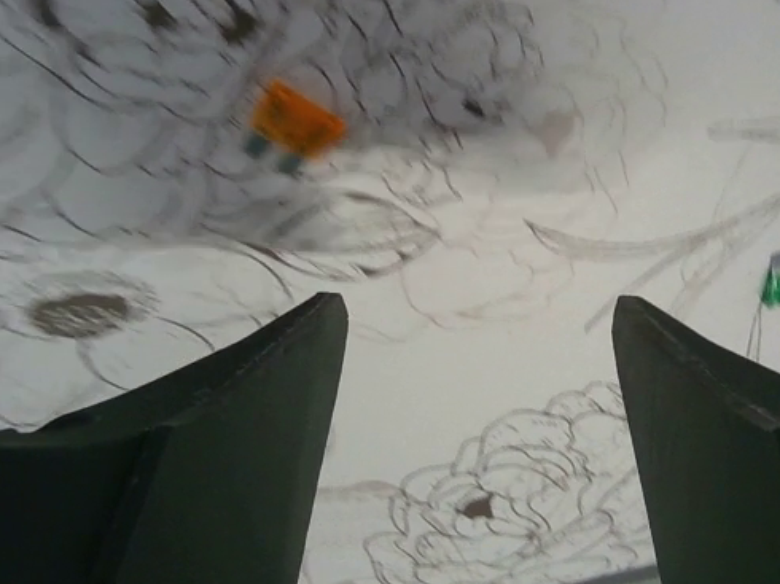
[INFO] the blurred orange fuse width across: 2 centimeters
[INFO] the blurred orange fuse depth estimate: 14 centimeters
